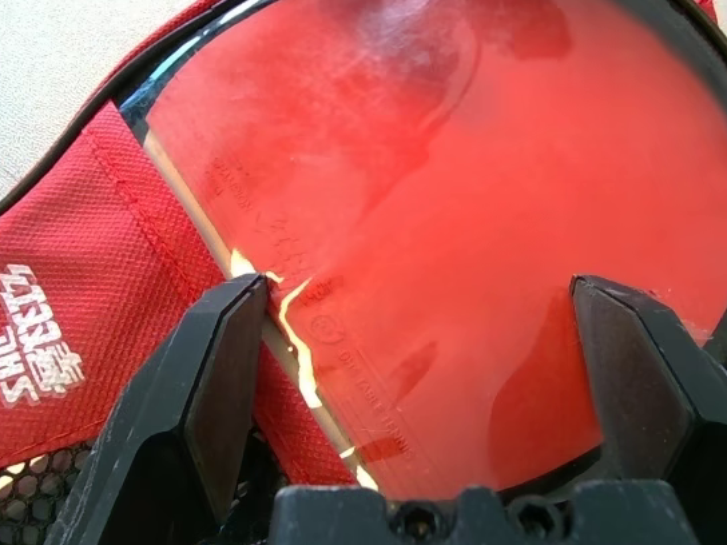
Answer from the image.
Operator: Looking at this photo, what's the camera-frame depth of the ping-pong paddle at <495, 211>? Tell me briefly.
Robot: Somewhere near 13.3 cm.
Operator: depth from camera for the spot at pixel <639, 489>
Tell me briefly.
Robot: It's roughly 6.0 cm from the lens.
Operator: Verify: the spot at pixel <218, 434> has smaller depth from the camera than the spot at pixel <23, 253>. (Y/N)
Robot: Y
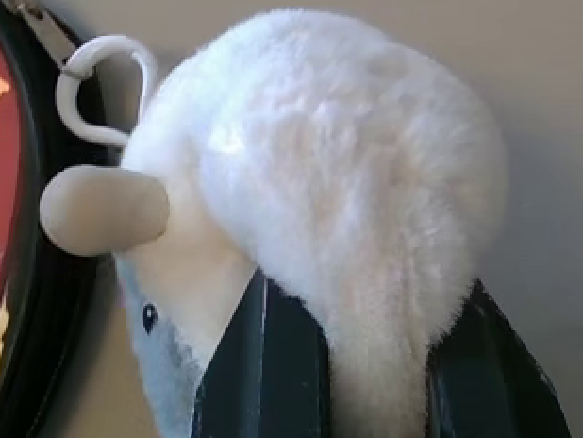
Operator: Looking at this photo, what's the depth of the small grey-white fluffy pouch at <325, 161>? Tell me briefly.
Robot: Somewhere near 10.5 cm.
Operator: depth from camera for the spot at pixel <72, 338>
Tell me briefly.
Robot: It's roughly 18.1 cm from the lens.
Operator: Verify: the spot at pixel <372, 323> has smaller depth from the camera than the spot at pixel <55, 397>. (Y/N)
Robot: Y
